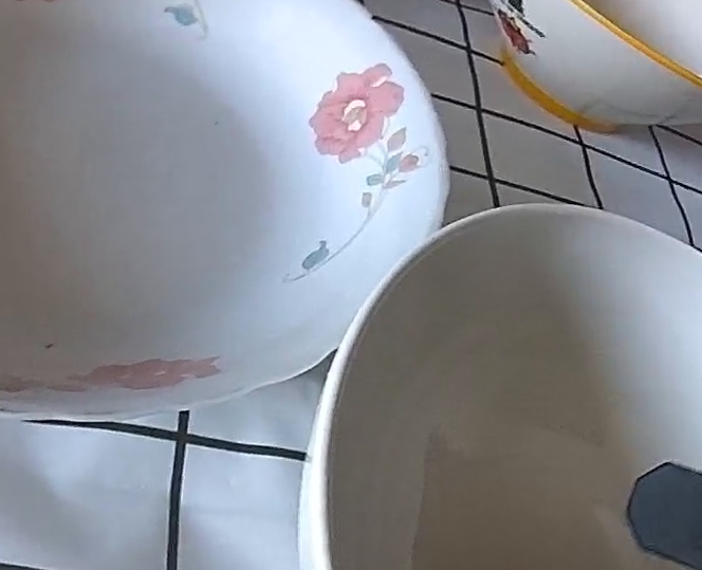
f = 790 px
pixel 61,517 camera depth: 15 cm
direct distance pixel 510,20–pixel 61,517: 23 cm
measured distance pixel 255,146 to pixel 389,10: 12 cm
